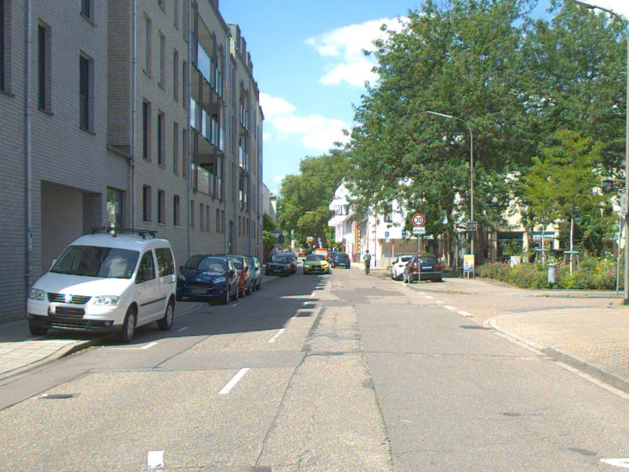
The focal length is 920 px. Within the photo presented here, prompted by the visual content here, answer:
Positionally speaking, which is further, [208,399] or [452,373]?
[452,373]

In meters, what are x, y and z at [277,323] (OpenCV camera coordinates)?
(-0.86, 1.92, 21.33)

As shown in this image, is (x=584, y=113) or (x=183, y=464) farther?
(x=584, y=113)

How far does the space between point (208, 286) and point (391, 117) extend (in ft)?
90.4

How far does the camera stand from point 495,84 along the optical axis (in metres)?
51.0

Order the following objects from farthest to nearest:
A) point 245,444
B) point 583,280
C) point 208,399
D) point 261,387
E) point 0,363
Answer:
point 583,280 > point 0,363 > point 261,387 > point 208,399 > point 245,444

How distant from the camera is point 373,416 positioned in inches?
339

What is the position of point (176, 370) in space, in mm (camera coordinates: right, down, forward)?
(-1880, 1756, 12684)

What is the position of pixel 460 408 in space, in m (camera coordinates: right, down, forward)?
(1.47, 1.65, 9.06)

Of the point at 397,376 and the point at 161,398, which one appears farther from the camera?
the point at 397,376

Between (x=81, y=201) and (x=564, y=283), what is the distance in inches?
768

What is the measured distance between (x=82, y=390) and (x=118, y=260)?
30.0ft

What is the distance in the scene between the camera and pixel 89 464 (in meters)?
6.90

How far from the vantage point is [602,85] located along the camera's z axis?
52.0 metres

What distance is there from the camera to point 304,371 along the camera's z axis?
11968 mm

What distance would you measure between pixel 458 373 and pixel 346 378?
1.62 meters

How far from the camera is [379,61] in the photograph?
56791 mm

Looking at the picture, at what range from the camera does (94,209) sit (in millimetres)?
27103

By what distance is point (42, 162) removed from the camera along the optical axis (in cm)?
2174

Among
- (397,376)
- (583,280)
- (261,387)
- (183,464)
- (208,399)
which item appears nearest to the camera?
(183,464)

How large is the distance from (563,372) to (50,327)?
863 cm

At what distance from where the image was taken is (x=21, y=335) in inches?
657

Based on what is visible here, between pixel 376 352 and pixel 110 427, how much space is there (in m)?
6.62
